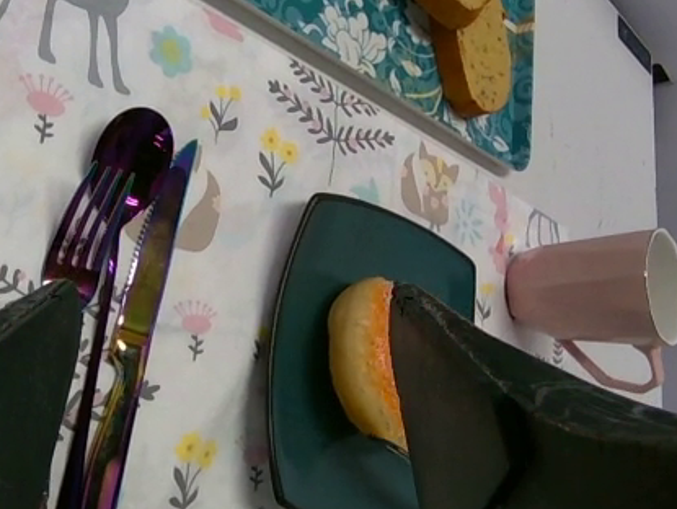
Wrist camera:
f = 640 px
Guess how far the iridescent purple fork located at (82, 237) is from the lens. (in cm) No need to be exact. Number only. 27
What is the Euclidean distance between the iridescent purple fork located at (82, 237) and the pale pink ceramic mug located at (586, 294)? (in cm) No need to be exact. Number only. 37
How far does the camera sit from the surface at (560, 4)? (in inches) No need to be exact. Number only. 27
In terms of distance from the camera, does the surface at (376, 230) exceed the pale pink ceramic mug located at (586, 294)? no
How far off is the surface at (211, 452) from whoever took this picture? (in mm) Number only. 321
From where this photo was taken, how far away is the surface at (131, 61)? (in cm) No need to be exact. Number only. 30
